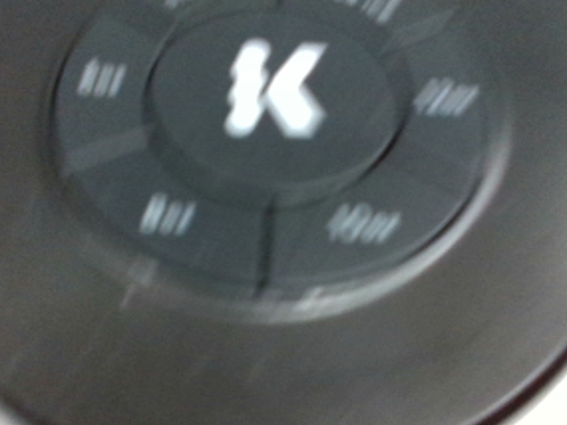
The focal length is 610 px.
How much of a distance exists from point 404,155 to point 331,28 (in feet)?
0.090

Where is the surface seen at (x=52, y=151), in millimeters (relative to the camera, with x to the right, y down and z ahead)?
(-33, -9, 87)

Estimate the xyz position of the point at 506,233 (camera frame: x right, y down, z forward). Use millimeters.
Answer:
(31, 3, 85)

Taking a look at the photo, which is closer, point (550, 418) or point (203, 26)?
point (550, 418)

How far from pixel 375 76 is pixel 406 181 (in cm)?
2.0

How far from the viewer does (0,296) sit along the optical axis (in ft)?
0.249

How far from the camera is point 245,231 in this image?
82 millimetres

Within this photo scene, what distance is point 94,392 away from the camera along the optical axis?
0.233 feet

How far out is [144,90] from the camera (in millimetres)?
93

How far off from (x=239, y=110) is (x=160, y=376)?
0.134ft

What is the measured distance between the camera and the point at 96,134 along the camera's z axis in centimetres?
8.9

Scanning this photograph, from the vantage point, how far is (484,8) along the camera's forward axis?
0.107 meters

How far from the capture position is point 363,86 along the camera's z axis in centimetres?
9.6

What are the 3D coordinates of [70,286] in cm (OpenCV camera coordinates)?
(-2.7, 0.9, 7.7)

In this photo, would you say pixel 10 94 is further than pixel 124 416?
Yes

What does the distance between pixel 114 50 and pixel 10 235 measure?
0.034 metres

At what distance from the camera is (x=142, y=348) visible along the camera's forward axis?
7.4 cm

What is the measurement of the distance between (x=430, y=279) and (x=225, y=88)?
0.138ft

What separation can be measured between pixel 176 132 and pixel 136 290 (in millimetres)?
25

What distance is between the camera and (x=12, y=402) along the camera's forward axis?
2.76 inches
